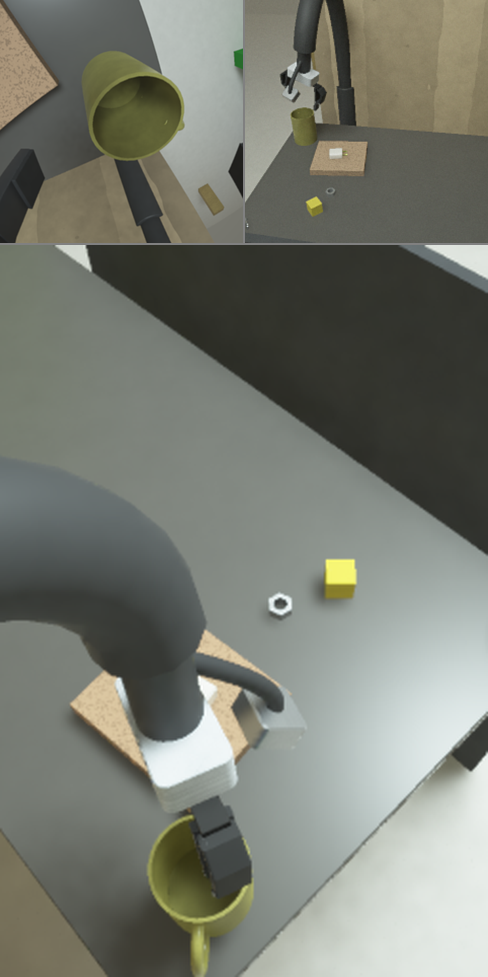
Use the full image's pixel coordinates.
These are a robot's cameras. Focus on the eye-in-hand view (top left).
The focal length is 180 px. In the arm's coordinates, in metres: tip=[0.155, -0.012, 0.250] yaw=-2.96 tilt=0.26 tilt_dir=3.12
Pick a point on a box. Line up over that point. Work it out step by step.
Box: at (2, 77)
Where the gripper would land: (97, 74)
Error right in the picture ~ -0.119 m
Error up in the picture ~ 0.024 m
Picture right, in the arm's axes = (cos(yaw), sin(yaw)) = (cos(-2.96), sin(-2.96)) = (-0.984, -0.181)
Picture up, in the arm's axes = (-sin(yaw), cos(yaw)) = (0.181, -0.984)
Move = error right * picture right + error up * picture up = -0.119 * (-0.984, -0.181) + 0.024 * (0.181, -0.984) = (0.121, -0.002) m
New position = tip + move = (0.155, -0.012) + (0.121, -0.002) = (0.276, -0.014) m
Distance to move = sqrt(0.121**2 + (-0.002)**2) = 0.121 m
Lined up to begin with (within 0.02 m)? 0.121 >= 0.02, so no
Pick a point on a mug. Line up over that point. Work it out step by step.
Mug: at (130, 106)
Where the gripper would land: (97, 74)
Error right in the picture ~ 0.040 m
Error up in the picture ~ -0.048 m
Picture right, in the arm's axes = (cos(yaw), sin(yaw)) = (cos(-2.96), sin(-2.96)) = (-0.984, -0.181)
Picture up, in the arm's axes = (-sin(yaw), cos(yaw)) = (0.181, -0.984)
Move = error right * picture right + error up * picture up = 0.040 * (-0.984, -0.181) + (-0.048) * (0.181, -0.984) = (-0.048, 0.040) m
New position = tip + move = (0.155, -0.012) + (-0.048, 0.040) = (0.107, 0.028) m
Distance to move = sqrt((-0.048)**2 + 0.040**2) = 0.062 m
Lined up to begin with (within 0.02 m)? 0.062 >= 0.02, so no
